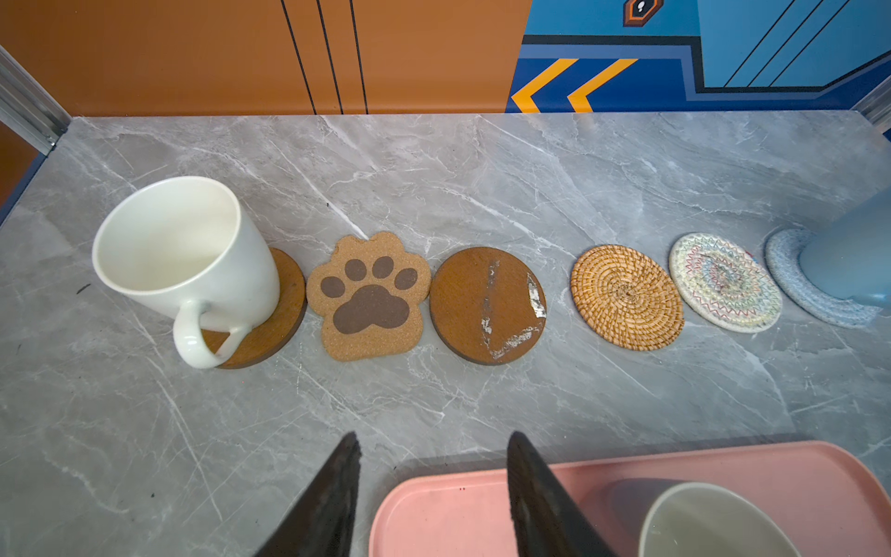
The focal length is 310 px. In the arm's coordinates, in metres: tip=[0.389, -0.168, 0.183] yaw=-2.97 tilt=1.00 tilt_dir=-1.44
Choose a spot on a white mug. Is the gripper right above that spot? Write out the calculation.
White mug: pixel (184, 246)
Where the gripper would land: (417, 465)
Error right in the picture ≈ -0.180 m
Error up in the picture ≈ 0.136 m
Picture right, in the arm's axes = (cos(yaw), sin(yaw)) = (cos(-2.97), sin(-2.97)) = (-0.985, -0.171)
Picture up, in the arm's axes = (-sin(yaw), cos(yaw)) = (0.171, -0.985)
Move = error right * picture right + error up * picture up = -0.180 * (-0.985, -0.171) + 0.136 * (0.171, -0.985) = (0.201, -0.103) m
Goal = tip + move = (0.389, -0.168) + (0.201, -0.103) = (0.590, -0.271) m
Length of the move = sqrt(0.201^2 + (-0.103)^2) = 0.226 m
Lined up (within 0.02 m)? 0.226 >= 0.02, so no
